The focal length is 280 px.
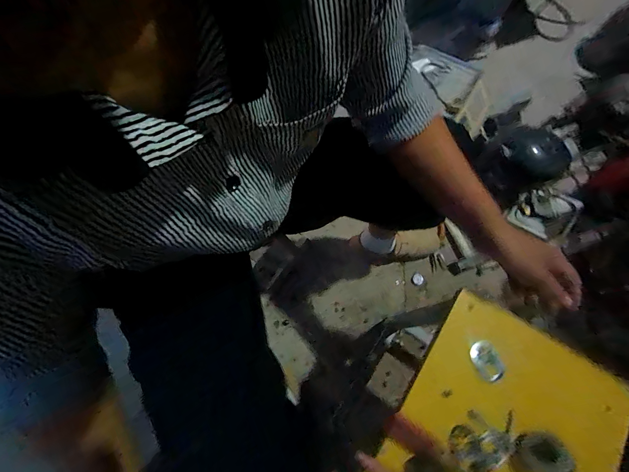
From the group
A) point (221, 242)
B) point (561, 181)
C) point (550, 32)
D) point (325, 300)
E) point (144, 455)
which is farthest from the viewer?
point (550, 32)

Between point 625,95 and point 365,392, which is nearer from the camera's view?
point 365,392

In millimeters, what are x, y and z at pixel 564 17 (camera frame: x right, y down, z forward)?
(920, -804, 1048)

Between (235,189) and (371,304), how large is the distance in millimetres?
615

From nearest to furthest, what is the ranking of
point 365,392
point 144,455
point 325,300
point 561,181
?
1. point 144,455
2. point 365,392
3. point 325,300
4. point 561,181

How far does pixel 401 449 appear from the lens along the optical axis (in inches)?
12.81

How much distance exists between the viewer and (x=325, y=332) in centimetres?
75.3

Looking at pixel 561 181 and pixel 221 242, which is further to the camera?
pixel 561 181

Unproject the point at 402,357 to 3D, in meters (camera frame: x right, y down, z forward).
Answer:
(0.229, 0.314, 0.739)

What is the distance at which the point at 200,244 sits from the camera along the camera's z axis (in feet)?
0.883

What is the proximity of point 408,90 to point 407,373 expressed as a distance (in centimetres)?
65.7

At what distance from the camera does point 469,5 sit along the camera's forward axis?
0.924 metres

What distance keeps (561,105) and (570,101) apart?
0.024m

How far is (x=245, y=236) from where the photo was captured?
1.003 feet

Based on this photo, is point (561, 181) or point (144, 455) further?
point (561, 181)

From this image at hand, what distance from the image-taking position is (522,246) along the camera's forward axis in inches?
13.16

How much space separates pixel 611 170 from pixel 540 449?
102.2cm

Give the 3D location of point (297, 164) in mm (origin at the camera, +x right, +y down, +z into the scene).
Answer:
(-20, -81, 323)

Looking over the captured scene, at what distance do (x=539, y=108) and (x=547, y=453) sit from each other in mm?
1139

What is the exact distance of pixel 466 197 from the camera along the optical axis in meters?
0.357

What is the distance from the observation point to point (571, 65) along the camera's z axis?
998 millimetres

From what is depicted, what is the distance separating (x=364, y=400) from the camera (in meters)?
0.663
